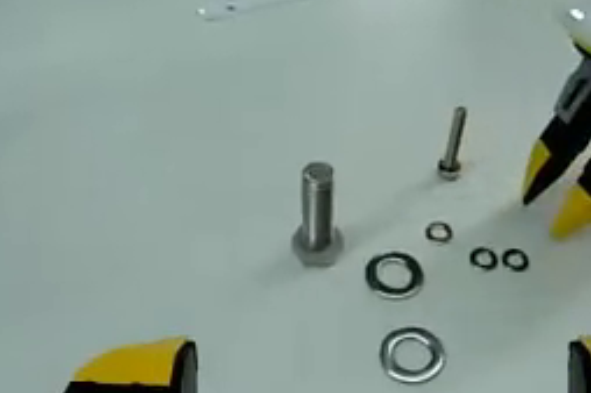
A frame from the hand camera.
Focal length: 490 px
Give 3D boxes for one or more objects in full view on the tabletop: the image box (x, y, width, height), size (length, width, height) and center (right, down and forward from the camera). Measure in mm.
- large metal bolt: [291, 163, 51, 104]; [30, 18, 66]; [14, 14, 293] mm

